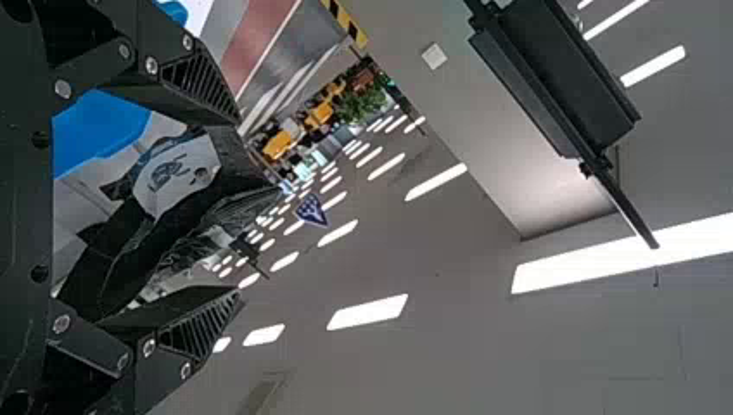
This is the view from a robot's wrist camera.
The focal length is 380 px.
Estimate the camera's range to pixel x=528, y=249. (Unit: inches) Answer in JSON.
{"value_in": 110.2}
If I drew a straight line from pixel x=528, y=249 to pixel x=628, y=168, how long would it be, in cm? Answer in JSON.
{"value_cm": 91.6}
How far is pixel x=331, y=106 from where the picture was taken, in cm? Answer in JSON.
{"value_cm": 1144.4}
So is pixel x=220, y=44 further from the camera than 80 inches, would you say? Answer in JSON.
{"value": true}
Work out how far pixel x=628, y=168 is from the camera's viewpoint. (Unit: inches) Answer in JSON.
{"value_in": 105.6}
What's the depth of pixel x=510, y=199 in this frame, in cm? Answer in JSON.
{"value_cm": 277.0}
